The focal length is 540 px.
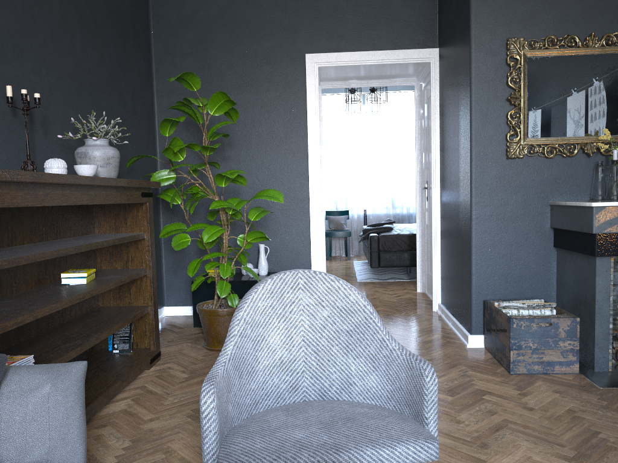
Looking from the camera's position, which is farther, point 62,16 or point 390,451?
point 62,16

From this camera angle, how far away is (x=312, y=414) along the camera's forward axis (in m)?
1.55

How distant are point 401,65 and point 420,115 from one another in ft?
2.41

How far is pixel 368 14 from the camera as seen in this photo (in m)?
4.60

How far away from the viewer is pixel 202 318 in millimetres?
3688

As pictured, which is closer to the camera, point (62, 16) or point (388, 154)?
point (62, 16)

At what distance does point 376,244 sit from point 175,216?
8.61 ft

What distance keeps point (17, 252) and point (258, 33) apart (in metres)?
3.15

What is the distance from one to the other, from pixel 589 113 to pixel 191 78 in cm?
262

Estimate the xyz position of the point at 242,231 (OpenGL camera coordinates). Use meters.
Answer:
(-0.60, 0.07, -4.81)

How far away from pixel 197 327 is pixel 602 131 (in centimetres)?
329

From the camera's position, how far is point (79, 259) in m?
3.24

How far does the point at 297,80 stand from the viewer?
4.68 m

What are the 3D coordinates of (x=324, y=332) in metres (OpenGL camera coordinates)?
(0.05, -0.29, -1.69)

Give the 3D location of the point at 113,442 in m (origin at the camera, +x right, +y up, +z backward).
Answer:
(-0.85, -0.88, -2.34)

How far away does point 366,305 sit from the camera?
1.65 meters

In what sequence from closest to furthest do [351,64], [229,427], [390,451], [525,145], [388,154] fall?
1. [390,451]
2. [229,427]
3. [525,145]
4. [351,64]
5. [388,154]

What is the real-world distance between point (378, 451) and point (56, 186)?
1735 mm

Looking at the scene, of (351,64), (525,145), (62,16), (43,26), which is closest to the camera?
(43,26)

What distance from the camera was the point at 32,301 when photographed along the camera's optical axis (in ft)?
7.86

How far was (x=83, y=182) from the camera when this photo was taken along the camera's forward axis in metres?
2.43

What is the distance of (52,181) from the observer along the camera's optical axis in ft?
7.09

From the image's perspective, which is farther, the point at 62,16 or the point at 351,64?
the point at 351,64
